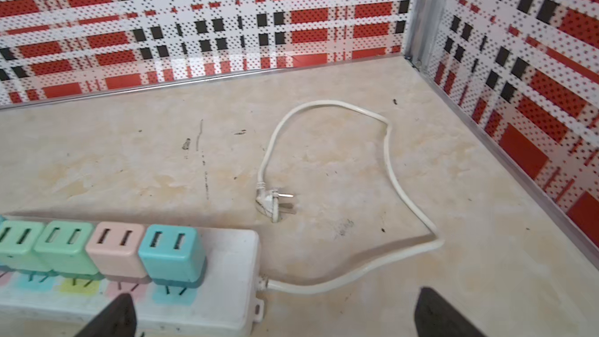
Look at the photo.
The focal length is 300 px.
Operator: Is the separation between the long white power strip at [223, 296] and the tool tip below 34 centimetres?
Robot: Yes.
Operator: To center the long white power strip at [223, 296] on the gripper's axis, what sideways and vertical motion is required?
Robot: 3.6 centimetres to the left, then 12.0 centimetres down.
